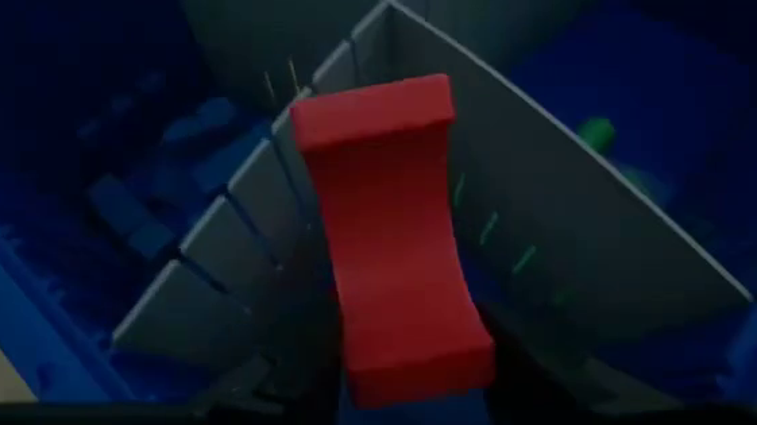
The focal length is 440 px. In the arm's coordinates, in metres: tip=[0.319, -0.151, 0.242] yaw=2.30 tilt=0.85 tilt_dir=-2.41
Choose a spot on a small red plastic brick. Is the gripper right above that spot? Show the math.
Small red plastic brick: pixel (393, 243)
Where the gripper would land: (405, 318)
Error right in the picture ≈ -0.003 m
Error up in the picture ≈ 0.011 m
Picture right, in the arm's axes = (cos(yaw), sin(yaw)) = (cos(2.30), sin(2.30)) = (-0.666, 0.746)
Picture up, in the arm's axes = (-sin(yaw), cos(yaw)) = (-0.746, -0.666)
Move = error right · picture right + error up · picture up = -0.003 · (-0.666, 0.746) + 0.011 · (-0.746, -0.666) = (-0.006, -0.010) m
Goal = tip + move = (0.319, -0.151) + (-0.006, -0.010) = (0.313, -0.161) m
Distance to move = √((-0.006)² + (-0.010)²) = 0.012 m
Lined up (within 0.02 m)? 0.012 < 0.02, so yes
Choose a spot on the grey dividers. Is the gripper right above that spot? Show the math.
Grey dividers: pixel (253, 228)
Where the gripper would land: (405, 318)
Error right in the picture ≈ -0.064 m
Error up in the picture ≈ 0.071 m
Picture right, in the arm's axes = (cos(yaw), sin(yaw)) = (cos(2.30), sin(2.30)) = (-0.666, 0.746)
Picture up, in the arm's axes = (-sin(yaw), cos(yaw)) = (-0.746, -0.666)
Move = error right · picture right + error up · picture up = -0.064 · (-0.666, 0.746) + 0.071 · (-0.746, -0.666) = (-0.010, -0.095) m
Goal = tip + move = (0.319, -0.151) + (-0.010, -0.095) = (0.309, -0.246) m
Distance to move = √((-0.010)² + (-0.095)²) = 0.096 m
Lined up (within 0.02 m)? 0.096 ≥ 0.02, so no
